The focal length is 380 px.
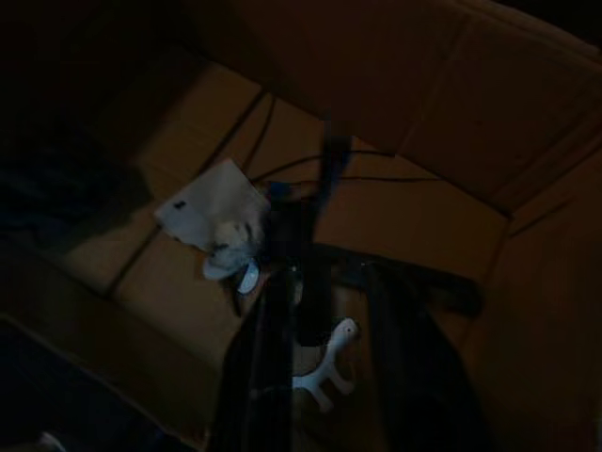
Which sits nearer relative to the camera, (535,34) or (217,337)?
(535,34)

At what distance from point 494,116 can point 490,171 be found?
0.063m

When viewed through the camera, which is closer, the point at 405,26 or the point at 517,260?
the point at 405,26

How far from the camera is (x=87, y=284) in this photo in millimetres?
326

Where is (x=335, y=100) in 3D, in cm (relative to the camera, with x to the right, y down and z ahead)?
(3.3, -11.6, 36.3)

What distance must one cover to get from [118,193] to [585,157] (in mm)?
387

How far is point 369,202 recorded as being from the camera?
0.366 m

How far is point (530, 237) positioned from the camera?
1.082 ft

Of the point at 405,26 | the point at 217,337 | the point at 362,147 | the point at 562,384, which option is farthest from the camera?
the point at 362,147

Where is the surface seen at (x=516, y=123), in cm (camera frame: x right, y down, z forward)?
(15.9, -7.2, 27.8)

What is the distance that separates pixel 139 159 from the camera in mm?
374

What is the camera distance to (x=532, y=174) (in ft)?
1.014

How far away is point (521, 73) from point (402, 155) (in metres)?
0.140

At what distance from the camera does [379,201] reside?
0.367m

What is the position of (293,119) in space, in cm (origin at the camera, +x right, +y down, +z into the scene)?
(-0.7, -10.8, 40.2)

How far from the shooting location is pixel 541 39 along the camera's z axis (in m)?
0.225

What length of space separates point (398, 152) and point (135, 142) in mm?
262

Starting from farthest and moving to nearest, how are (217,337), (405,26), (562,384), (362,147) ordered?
(362,147), (217,337), (405,26), (562,384)

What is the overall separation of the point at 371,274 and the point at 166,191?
12.08 inches

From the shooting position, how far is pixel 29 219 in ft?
1.025

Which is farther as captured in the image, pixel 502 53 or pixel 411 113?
pixel 411 113

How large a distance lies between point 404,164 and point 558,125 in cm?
13.8

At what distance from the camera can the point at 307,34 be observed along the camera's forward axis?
0.314 metres
